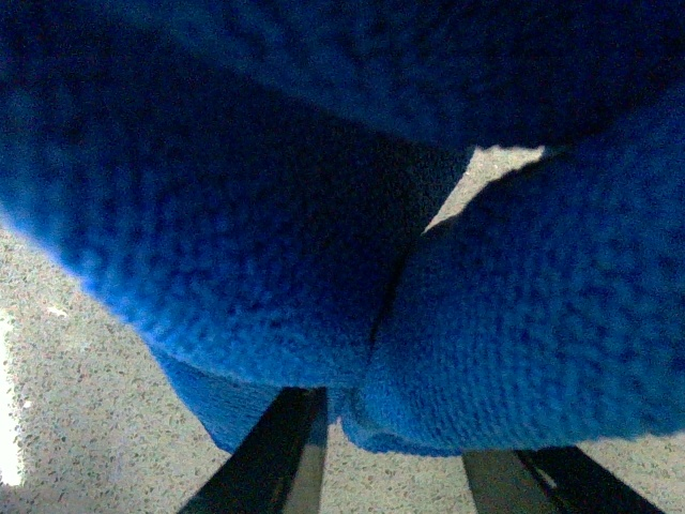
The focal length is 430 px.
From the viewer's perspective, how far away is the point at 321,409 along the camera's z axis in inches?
3.32

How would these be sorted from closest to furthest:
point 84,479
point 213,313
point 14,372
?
point 213,313
point 84,479
point 14,372

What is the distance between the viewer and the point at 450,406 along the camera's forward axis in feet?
0.199

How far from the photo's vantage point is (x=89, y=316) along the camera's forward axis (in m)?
0.326

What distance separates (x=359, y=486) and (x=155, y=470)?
0.127m

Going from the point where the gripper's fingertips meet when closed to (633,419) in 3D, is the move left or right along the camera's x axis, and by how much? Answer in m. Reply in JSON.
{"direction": "right", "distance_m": 0.021}

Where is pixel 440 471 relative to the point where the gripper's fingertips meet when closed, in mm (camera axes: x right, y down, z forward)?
(55, 112, 171)

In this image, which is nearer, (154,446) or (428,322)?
(428,322)

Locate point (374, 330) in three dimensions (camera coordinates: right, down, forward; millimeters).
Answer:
(6, 12, 77)

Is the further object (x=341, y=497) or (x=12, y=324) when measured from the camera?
(x=12, y=324)

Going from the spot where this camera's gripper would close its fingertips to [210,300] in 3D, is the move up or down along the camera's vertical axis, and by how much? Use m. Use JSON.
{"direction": "up", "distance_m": 0.018}

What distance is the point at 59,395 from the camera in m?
0.288

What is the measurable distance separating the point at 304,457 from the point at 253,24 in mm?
63

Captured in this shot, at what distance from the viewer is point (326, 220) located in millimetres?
64

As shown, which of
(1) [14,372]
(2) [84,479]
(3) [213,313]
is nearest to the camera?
(3) [213,313]

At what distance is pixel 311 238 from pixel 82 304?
1.110ft

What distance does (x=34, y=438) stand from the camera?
0.271m

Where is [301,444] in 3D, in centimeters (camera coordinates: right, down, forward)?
(-0.7, 2.9, 6.8)

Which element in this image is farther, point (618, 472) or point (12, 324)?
point (12, 324)

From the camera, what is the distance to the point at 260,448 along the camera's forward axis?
0.066 meters

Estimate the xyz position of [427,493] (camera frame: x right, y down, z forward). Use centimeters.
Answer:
(5.3, 14.4, 26.4)

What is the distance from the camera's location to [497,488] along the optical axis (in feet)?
0.247

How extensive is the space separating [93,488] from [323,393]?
250mm

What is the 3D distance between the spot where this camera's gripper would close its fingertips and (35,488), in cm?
27.2

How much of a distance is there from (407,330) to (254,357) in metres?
0.024

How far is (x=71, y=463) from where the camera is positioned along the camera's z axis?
0.866 feet

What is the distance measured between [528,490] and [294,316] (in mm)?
46
